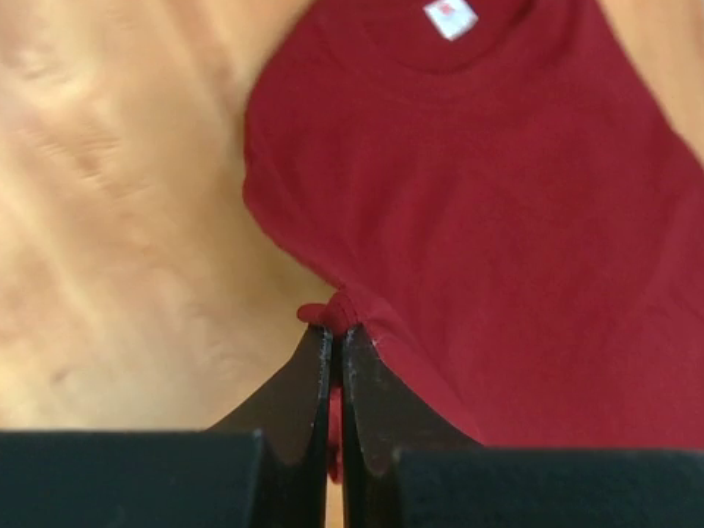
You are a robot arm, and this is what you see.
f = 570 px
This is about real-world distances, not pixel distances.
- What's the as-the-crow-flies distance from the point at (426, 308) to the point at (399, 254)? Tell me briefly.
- Estimated: 4 centimeters.
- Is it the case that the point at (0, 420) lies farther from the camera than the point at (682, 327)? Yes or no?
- no
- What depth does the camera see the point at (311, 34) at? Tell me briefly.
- The camera is 35 centimeters from the point at (311, 34).
